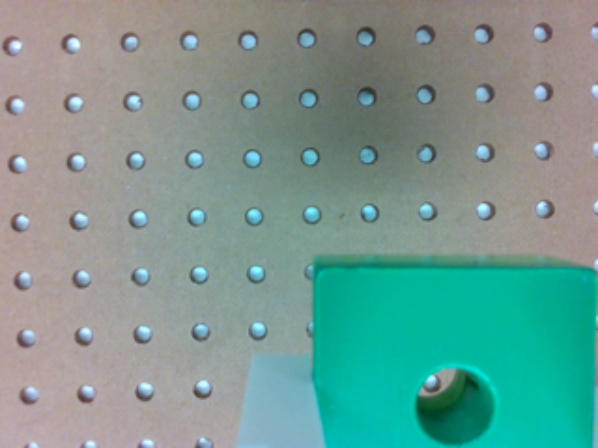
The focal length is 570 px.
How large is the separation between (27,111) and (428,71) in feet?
0.570

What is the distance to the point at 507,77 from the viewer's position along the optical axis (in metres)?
0.249

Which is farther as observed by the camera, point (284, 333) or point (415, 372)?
point (284, 333)

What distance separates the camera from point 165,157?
24.9cm

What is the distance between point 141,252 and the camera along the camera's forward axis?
251 millimetres

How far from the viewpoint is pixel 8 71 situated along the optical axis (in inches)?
9.75

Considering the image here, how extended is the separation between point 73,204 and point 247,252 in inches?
3.07

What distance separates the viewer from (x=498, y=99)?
0.818 feet

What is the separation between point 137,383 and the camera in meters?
0.254

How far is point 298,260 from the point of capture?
0.251 metres

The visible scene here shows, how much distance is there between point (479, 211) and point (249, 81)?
11.5 centimetres

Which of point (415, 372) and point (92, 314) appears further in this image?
point (92, 314)

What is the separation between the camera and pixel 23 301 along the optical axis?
0.252 metres

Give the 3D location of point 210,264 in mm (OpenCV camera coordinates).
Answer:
(-40, 18, 251)

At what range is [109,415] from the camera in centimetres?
25.4

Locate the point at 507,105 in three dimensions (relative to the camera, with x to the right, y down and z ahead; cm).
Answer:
(8.9, -5.1, 24.9)

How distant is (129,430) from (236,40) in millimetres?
177

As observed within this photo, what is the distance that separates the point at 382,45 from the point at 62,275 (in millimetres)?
170

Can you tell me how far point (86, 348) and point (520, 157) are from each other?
0.206 metres

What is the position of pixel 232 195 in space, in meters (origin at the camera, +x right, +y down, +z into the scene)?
(-0.030, -0.012, 0.250)

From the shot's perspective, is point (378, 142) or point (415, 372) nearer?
point (415, 372)
